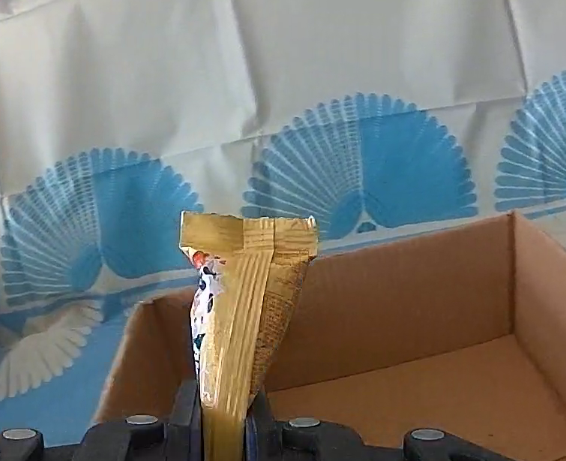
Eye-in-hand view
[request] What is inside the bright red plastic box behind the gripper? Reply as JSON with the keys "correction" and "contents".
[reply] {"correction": "The box is brown cardboard, not bright red plastic.", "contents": "Nothing can be seen in the visible part of its interior."}
[request] Which one is farther, camera-wise: the spot at pixel (282, 272) or the spot at pixel (422, 192)?
[reply] The more distant is the spot at pixel (422, 192).
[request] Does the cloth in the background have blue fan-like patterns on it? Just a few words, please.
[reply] Yes, blue fan-like patterns.
[request] How much more distant from the viewpoint is the spot at pixel (406, 186) than the spot at pixel (214, 311)?
[reply] by 48.8 cm
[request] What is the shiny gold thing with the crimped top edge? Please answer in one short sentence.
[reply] It looks like a gold foil packet or wrapper.
[request] What's nearer the camera in this picture, the spot at pixel (173, 46) or the gold snack packet at pixel (242, 302)?
[reply] The gold snack packet at pixel (242, 302) is nearer.
